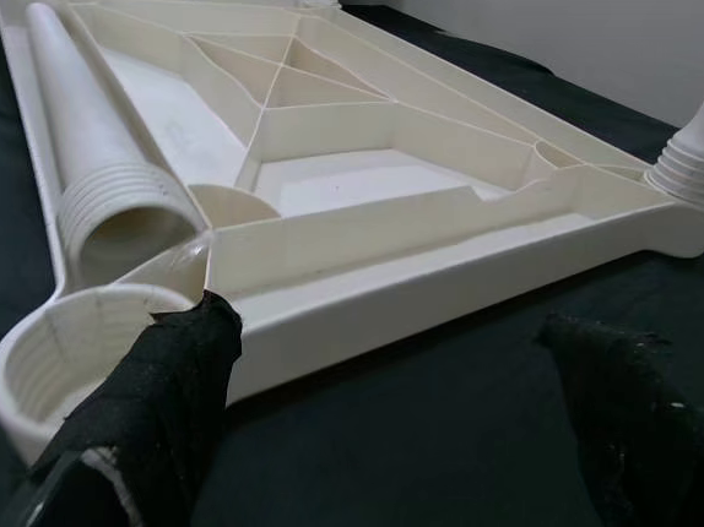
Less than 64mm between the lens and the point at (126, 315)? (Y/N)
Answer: N
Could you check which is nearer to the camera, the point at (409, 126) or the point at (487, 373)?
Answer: The point at (487, 373)
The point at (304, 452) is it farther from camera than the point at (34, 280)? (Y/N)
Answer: N
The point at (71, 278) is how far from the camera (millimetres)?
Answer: 146mm
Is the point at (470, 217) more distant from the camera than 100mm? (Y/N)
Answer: Y
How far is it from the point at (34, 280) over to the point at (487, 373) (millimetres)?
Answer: 163mm
